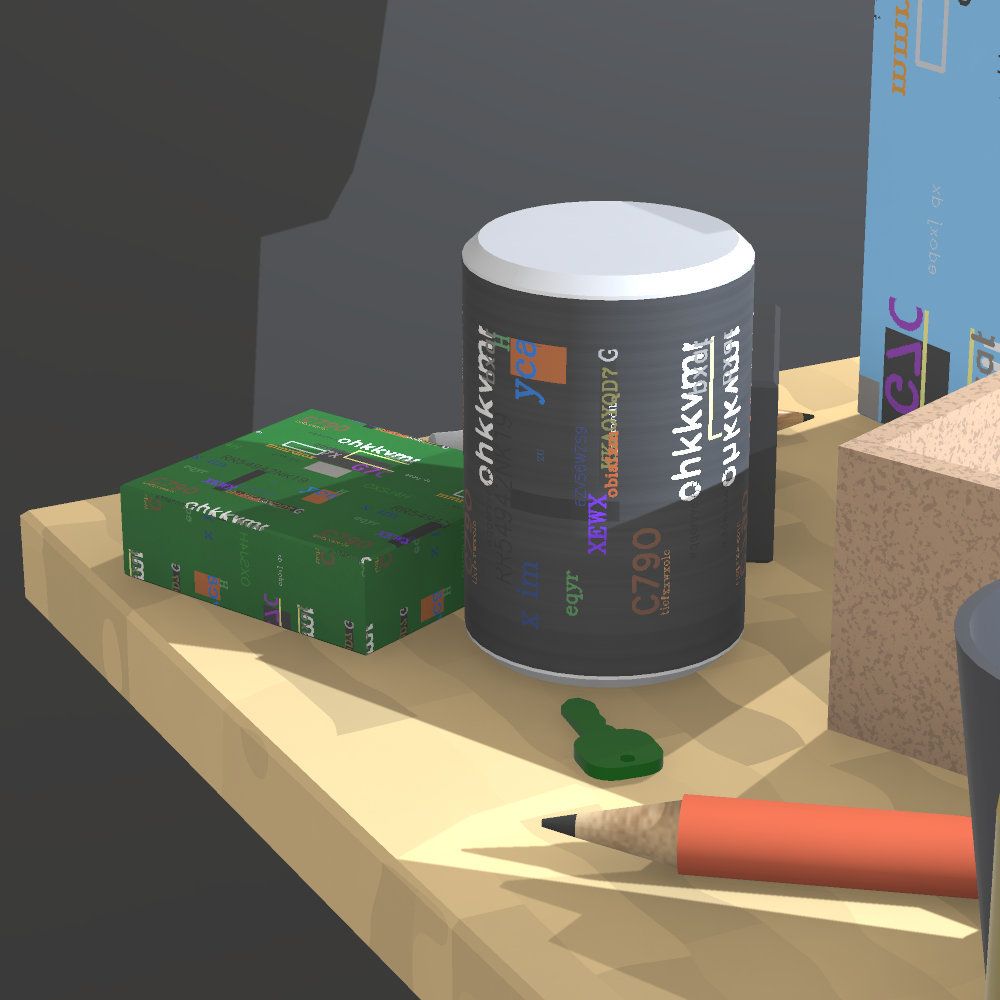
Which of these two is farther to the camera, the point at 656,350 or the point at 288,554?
the point at 288,554

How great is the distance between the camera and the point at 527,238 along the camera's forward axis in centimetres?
76.9

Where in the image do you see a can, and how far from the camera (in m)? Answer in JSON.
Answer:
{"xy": [606, 440], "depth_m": 0.751}

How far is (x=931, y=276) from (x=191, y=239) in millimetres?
366

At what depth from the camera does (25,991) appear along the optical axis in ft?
4.154

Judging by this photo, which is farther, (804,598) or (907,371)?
(907,371)

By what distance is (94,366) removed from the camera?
1188 millimetres

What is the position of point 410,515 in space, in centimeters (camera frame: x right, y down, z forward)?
(-2.4, 0.4, 81.7)

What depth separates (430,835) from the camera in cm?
70.5

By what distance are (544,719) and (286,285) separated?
485mm

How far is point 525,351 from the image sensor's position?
0.750 metres

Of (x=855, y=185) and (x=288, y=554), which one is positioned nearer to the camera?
(x=288, y=554)

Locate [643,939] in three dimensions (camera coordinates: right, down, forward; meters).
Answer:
(0.031, 0.095, 0.660)

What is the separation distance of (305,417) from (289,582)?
93mm

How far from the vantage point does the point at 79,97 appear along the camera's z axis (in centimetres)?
114.9

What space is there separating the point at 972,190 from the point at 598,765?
0.259 meters

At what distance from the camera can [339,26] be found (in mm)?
1191

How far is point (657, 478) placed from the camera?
75.7cm
